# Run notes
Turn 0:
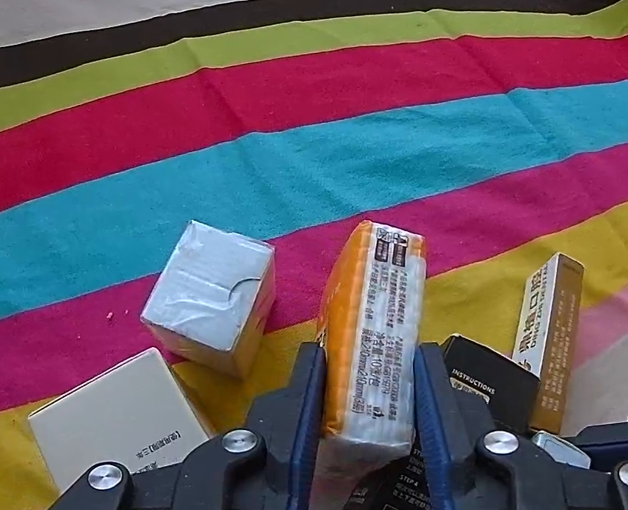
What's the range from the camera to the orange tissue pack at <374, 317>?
123 millimeters
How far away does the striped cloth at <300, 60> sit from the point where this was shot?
266 millimeters
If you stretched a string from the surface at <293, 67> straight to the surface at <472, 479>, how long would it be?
249 millimeters
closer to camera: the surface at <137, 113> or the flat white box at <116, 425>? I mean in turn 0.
the flat white box at <116, 425>
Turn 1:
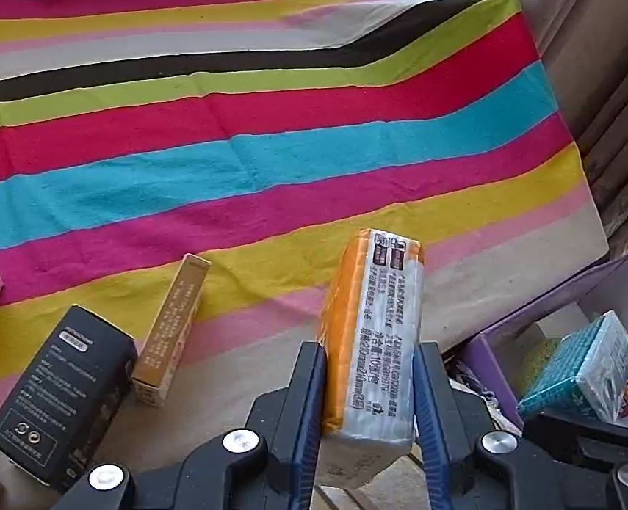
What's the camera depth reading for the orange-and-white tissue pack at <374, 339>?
119 millimeters
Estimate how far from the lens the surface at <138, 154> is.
317 millimeters
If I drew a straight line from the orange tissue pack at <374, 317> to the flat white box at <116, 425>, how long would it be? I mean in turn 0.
78 millimeters
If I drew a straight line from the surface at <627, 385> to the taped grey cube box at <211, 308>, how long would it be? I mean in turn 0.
189 millimeters
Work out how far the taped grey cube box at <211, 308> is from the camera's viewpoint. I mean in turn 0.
137 millimeters
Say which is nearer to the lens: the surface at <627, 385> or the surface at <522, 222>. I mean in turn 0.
the surface at <627, 385>
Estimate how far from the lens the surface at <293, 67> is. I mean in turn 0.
261 millimeters
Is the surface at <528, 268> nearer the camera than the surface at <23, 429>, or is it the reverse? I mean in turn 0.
the surface at <23, 429>
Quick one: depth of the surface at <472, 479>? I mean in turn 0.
71 millimeters
